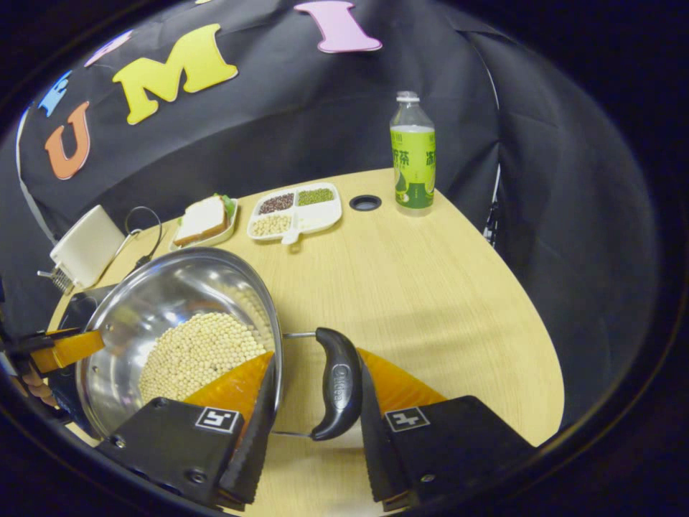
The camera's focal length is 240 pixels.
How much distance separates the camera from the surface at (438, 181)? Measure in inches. 25
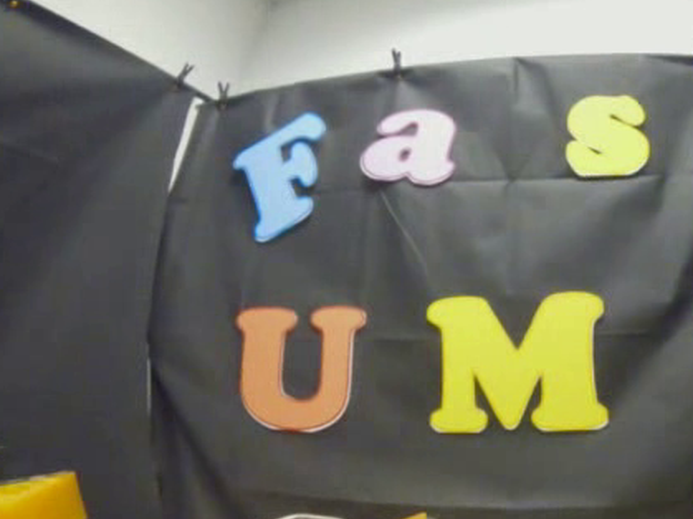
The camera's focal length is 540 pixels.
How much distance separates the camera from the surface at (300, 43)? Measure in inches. 94
